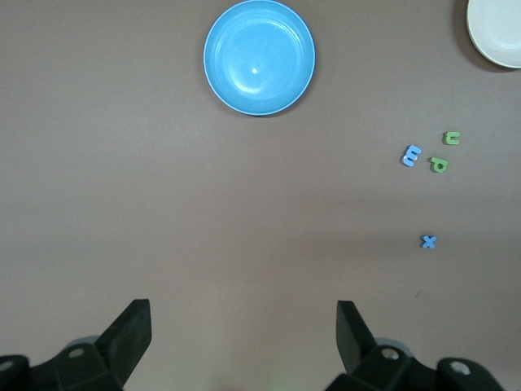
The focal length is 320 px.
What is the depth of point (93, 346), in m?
0.109
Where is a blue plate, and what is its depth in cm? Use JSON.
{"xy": [259, 48], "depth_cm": 57.8}
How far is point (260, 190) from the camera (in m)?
0.616
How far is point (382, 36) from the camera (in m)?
0.576
